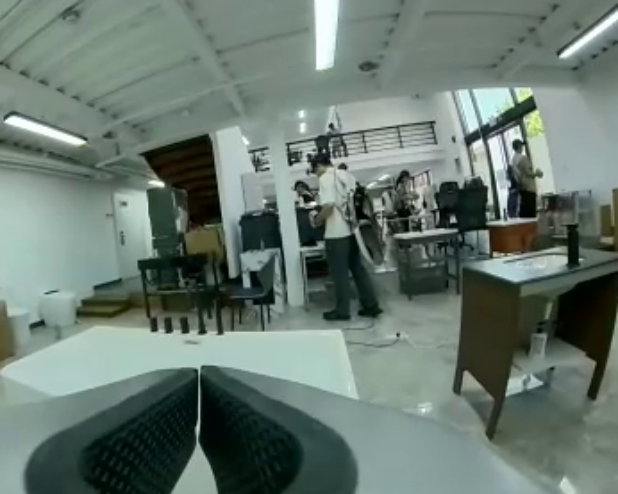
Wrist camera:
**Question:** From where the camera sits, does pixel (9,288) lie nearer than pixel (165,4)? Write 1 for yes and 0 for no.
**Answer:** 0

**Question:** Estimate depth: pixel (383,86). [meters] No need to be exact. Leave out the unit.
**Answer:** 3.4

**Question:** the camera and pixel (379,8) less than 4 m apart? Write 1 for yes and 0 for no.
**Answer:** 1

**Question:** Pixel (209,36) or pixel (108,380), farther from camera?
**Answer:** pixel (209,36)

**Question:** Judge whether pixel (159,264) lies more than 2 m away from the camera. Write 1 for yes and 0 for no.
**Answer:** 1

